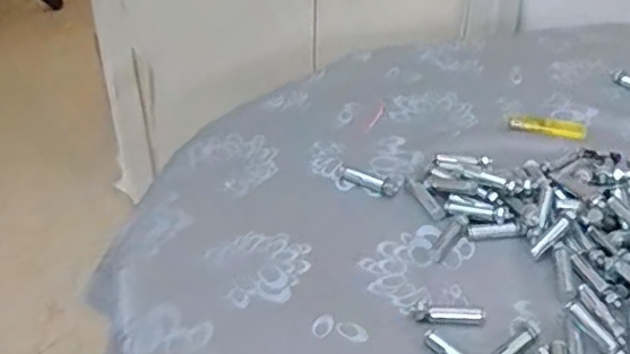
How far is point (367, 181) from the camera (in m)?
0.598
